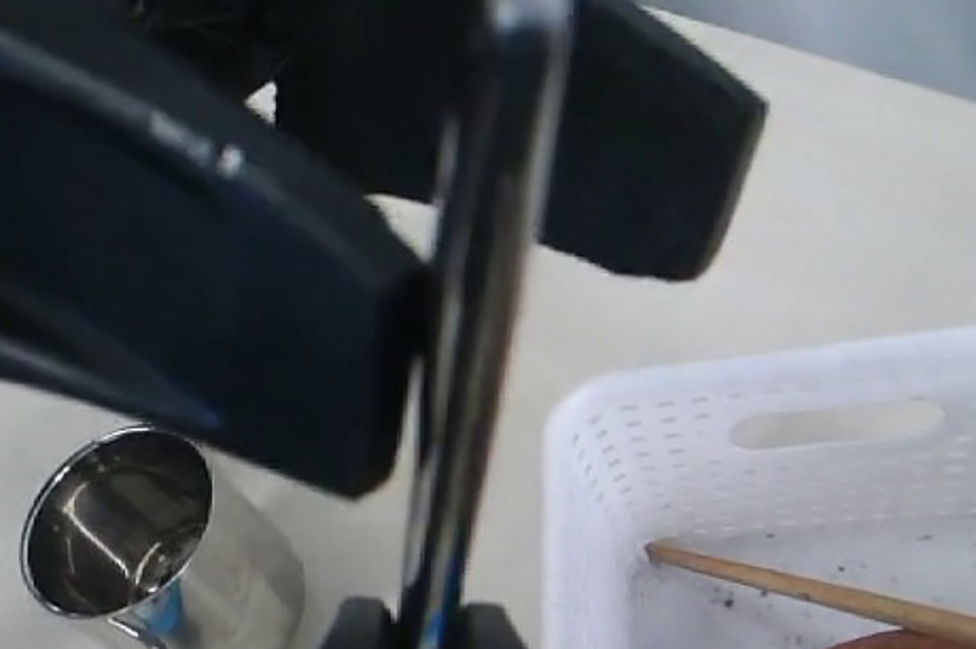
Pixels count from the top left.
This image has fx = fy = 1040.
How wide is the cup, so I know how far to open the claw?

Approx. 6.2 centimetres

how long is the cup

Approx. 9.6 centimetres

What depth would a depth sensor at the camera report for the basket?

Approx. 29.7 centimetres

